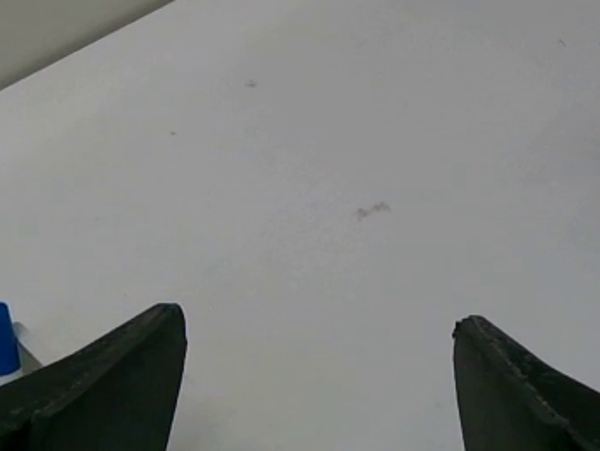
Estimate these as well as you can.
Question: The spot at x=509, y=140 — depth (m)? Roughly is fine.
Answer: Depth: 0.52 m.

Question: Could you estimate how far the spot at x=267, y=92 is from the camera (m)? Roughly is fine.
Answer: It's roughly 0.57 m from the lens.

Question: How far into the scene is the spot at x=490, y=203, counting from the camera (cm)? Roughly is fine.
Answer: It's 48 cm away.

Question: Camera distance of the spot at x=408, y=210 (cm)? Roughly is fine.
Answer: The depth is 48 cm.

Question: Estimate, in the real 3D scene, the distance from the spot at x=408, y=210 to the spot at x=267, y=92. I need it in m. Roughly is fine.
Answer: Somewhere around 0.17 m.

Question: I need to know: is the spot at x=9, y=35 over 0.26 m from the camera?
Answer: yes

